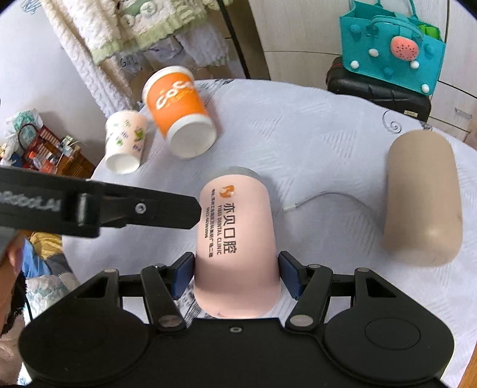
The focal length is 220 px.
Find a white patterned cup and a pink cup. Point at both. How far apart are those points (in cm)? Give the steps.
White patterned cup: pixel (125, 143), depth ≈ 27.8 cm
Pink cup: pixel (235, 239), depth ≈ 12.8 cm
Gap in the image plane ≈ 19.1 cm
Depth gap = 27.8 - 12.8 = 15.0 cm
Straight-line distance = √(gap in the image plane² + depth gap²) = √(19.1² + 15.0²) = 24.3 cm
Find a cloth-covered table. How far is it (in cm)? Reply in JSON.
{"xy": [297, 125], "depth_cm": 26.3}
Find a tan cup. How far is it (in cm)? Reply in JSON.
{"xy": [423, 197], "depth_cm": 12.2}
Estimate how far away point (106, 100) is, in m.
0.719
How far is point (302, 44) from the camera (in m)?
0.644
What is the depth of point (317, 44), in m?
0.617
